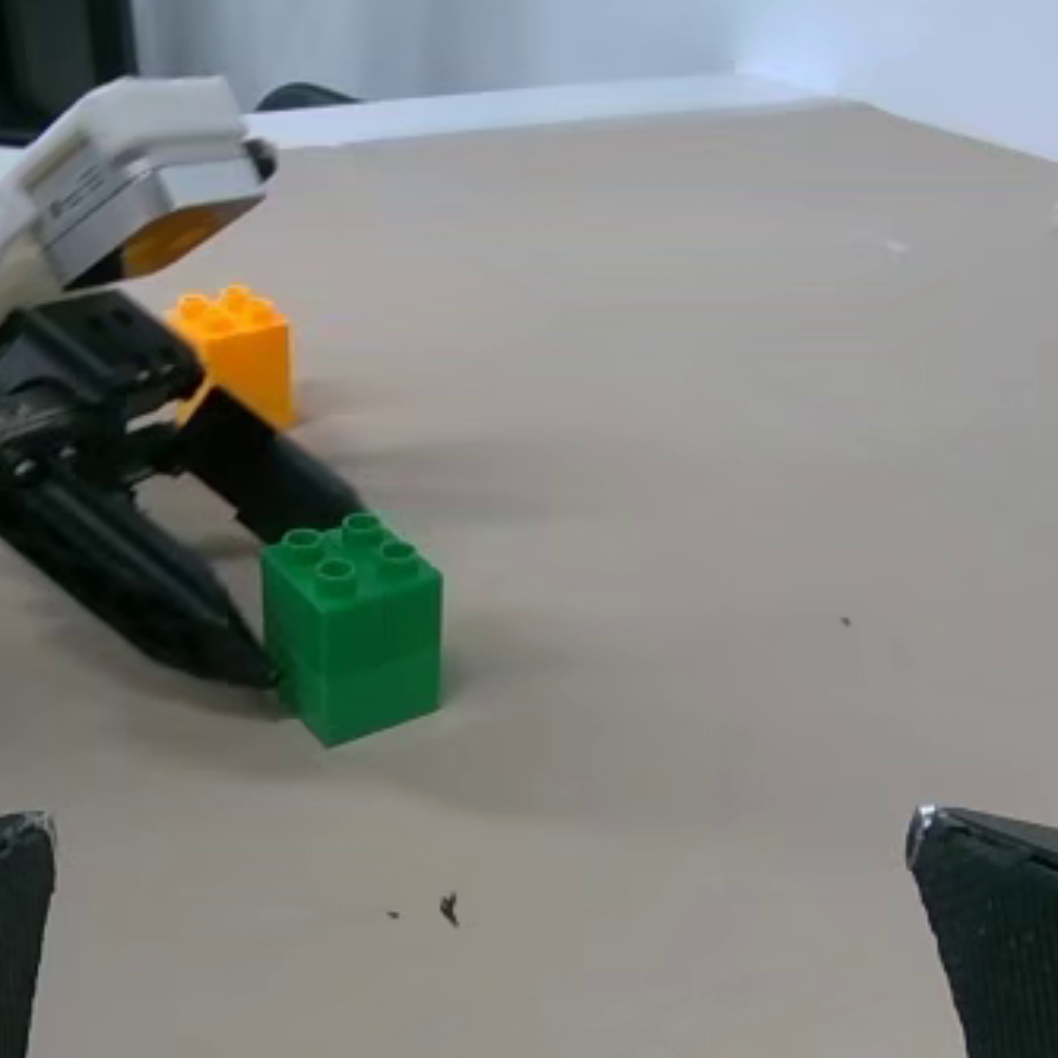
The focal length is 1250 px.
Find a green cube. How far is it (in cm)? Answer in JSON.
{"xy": [350, 593], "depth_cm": 26.9}
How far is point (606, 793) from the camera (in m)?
0.272
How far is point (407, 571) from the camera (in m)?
0.275
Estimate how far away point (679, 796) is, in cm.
27.2
